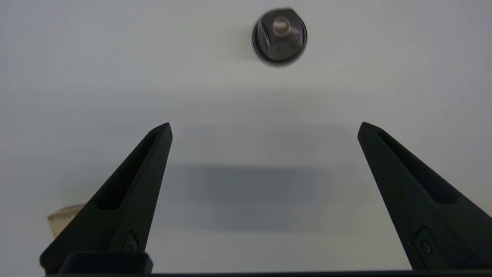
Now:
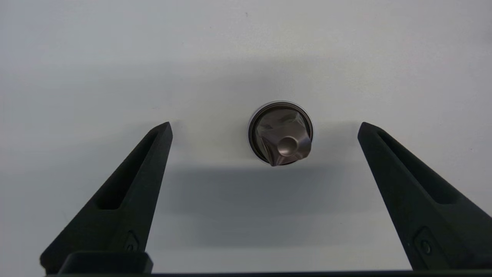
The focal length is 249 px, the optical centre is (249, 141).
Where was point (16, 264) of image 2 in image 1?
[55, 147]
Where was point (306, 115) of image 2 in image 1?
[302, 22]
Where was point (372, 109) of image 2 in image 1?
[359, 20]
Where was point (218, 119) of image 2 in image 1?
[227, 24]
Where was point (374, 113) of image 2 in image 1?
[361, 23]
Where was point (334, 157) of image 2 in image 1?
[325, 62]
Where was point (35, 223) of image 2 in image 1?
[72, 112]
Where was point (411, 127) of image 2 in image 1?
[394, 37]
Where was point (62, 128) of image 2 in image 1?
[101, 28]
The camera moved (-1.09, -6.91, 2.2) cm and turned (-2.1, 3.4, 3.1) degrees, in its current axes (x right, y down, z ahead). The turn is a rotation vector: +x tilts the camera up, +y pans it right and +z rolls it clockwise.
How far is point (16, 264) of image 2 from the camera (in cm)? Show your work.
In image 1: (55, 147)
Lens distortion: small
With the camera's turn undone = (55, 147) rotated by (2.1, -3.4, -3.1) degrees = (31, 149)
Parallax in y = 149 - 264 = -115 px
Pixels from centre = 149 - 141 = 8 px
Depth = (focal length * move down - pixels from centre * move ahead) / parallax = (249 * (-6.91) - 8 * 2.2) / (-115) = (-1720.59 - 17.6) / (-115) = -1738.19 / (-115) = 15.1 cm
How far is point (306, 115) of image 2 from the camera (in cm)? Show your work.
In image 1: (302, 22)
Lens distortion: small
With the camera's turn undone = (302, 22) rotated by (2.1, -3.4, -3.1) degrees = (281, 10)
Parallax in y = 10 - 115 = -105 px
Pixels from centre = 10 - 141 = -131 px
Depth = (focal length * move down - pixels from centre * move ahead) / parallax = (249 * (-6.91) - (-131) * 2.2) / (-105) = (-1720.59 - (-288.2)) / (-105) = -1432.39 / (-105) = 13.6 cm
